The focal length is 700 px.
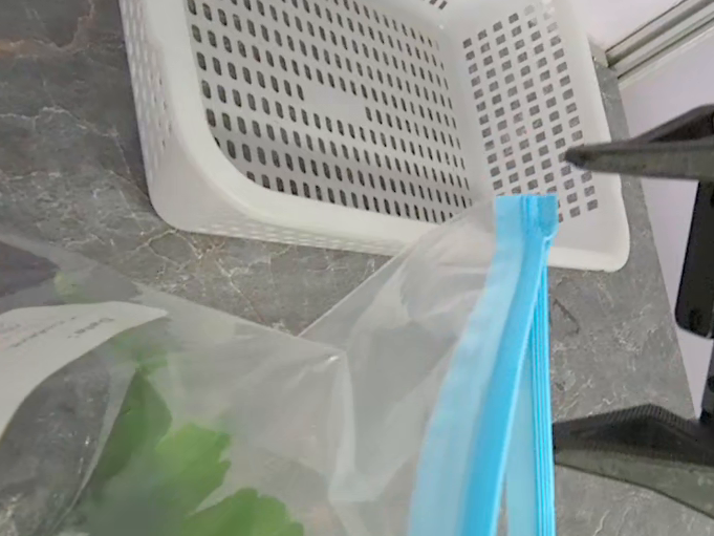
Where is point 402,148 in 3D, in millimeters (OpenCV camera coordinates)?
(37, -77, 531)

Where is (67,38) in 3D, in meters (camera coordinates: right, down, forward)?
(-0.137, -0.100, 0.394)

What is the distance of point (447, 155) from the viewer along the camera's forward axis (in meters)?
0.56

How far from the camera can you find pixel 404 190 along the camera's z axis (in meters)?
0.52

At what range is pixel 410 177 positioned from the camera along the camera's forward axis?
0.52 meters

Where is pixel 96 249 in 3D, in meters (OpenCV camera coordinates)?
(-0.119, -0.005, 0.363)

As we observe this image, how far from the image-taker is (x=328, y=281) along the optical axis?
1.466 feet

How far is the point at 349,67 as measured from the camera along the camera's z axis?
20.46 inches

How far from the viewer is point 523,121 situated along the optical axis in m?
0.56

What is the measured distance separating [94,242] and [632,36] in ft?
2.38

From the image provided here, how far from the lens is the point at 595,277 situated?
26.31 inches

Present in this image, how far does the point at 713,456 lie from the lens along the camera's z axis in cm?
19.5

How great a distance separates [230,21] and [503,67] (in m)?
0.23

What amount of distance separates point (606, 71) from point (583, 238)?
411 millimetres

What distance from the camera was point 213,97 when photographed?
1.425ft
